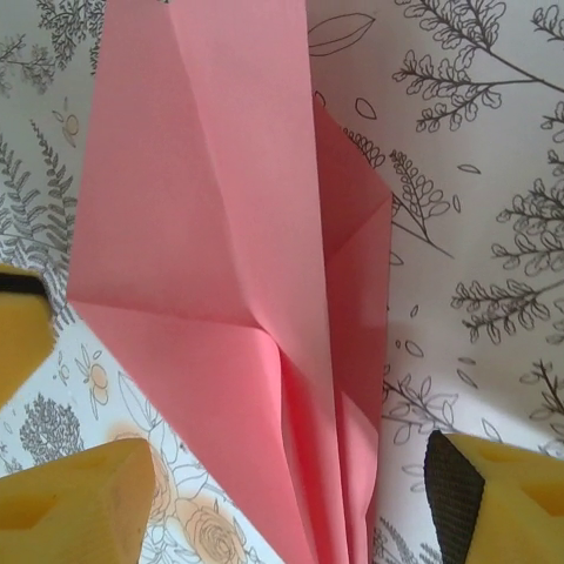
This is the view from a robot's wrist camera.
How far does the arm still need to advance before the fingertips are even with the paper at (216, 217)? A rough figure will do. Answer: 4 centimetres along the approach axis.
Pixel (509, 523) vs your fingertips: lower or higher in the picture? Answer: Pixel (509, 523) is lower in the picture.
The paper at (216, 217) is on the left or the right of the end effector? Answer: The answer is left.
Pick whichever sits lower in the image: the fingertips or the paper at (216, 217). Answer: In the image, the fingertips appear lower than the paper at (216, 217).
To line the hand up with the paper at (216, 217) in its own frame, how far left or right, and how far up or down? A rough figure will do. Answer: The gripper should go 2 centimetres left and 4 centimetres up.
